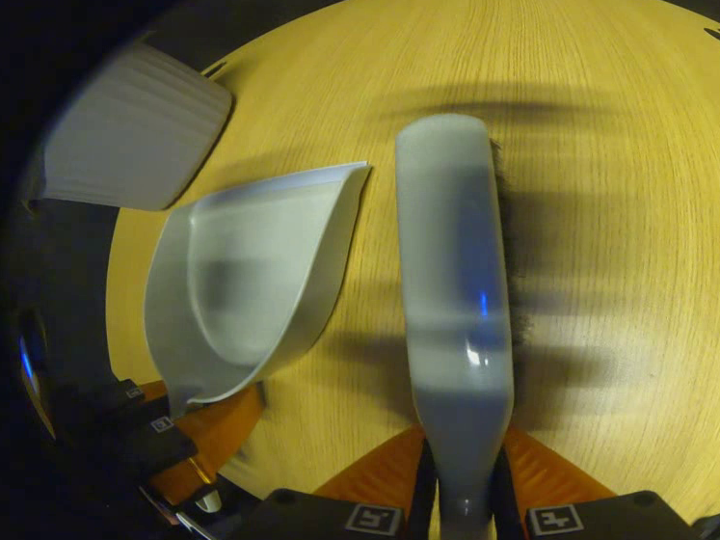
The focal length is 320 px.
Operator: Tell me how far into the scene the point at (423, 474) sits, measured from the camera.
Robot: Approximately 8.4 centimeters.
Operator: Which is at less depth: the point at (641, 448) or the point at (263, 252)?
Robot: The point at (641, 448), I think.
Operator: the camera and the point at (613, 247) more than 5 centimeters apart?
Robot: yes
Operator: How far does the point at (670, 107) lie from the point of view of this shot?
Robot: 7.9 centimeters.
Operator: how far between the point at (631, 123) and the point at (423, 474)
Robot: I get 20.4 centimeters.
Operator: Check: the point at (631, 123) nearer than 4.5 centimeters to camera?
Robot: no
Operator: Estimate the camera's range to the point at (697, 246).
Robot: Roughly 7.8 centimeters from the viewpoint.
